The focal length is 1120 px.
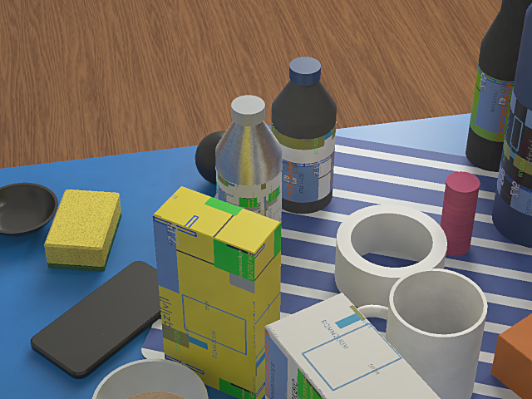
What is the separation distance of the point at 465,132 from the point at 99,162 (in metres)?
0.406

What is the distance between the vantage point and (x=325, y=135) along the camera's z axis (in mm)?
1084

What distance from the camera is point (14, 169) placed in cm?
119.8

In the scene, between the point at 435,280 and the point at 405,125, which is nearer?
the point at 435,280

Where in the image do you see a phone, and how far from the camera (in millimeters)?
(101, 322), 1010 millimeters

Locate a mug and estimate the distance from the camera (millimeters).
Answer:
[436,313], 963 millimeters

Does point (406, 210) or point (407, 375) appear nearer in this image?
point (407, 375)

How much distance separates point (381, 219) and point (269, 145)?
14.0 centimetres

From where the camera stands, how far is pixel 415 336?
882mm

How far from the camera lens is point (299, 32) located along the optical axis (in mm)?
3072

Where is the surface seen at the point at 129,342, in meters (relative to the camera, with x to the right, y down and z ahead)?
(-0.123, 0.129, 1.004)

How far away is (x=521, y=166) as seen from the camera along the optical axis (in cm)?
105.0

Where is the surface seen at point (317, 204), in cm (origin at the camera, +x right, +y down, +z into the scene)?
(5.3, 0.5, 113.5)

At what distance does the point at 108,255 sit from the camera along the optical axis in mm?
1087

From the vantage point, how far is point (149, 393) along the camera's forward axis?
776mm

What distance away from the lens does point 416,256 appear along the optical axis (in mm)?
1083

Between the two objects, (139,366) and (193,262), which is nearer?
(193,262)

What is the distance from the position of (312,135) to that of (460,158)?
21.2 centimetres

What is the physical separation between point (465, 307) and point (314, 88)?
0.264m
